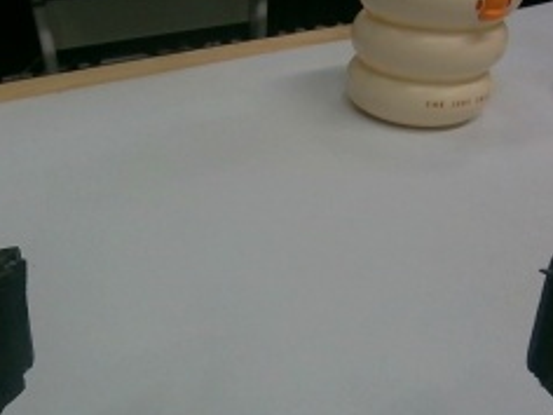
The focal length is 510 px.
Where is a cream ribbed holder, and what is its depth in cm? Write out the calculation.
Pixel: (429, 31)
Edges: (354, 48), (504, 48)
Span in pixels = 504 − 354 = 150 px
Physical span ≈ 9.4 cm
Distance = focal length × physical span ÷ span in pixels = 510 × 9.4 ÷ 150 = 32.0 cm
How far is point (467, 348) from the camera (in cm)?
20.4
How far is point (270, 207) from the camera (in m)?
0.280
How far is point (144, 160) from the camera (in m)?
0.321
